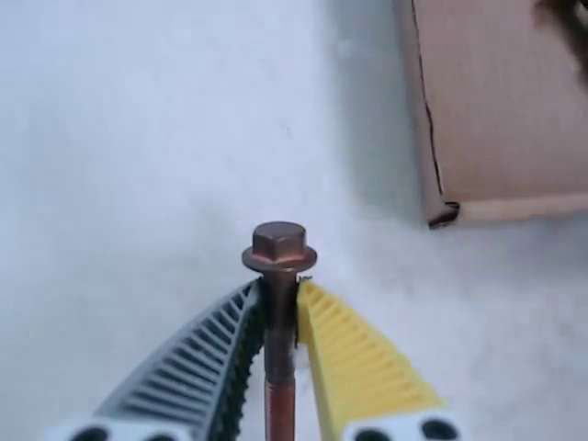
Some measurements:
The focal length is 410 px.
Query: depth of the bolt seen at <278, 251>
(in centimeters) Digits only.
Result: 11.5
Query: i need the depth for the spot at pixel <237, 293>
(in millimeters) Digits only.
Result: 118
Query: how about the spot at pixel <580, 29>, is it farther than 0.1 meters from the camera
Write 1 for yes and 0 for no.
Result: 1
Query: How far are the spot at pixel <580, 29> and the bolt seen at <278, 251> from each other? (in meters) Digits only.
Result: 0.165
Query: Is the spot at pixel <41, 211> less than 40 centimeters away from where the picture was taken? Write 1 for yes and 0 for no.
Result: 1
